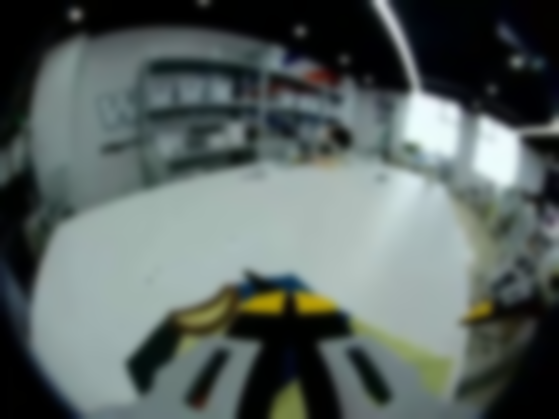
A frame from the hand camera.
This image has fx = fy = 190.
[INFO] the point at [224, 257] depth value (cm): 38.4
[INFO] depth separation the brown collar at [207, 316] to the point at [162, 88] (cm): 101.3
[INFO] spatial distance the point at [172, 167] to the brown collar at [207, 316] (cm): 242.5
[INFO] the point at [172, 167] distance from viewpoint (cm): 211.4
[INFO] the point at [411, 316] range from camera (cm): 23.9
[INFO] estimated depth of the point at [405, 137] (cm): 431.2
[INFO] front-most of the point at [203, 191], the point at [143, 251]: point at [143, 251]
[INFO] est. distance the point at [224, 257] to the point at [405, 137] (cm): 585.1
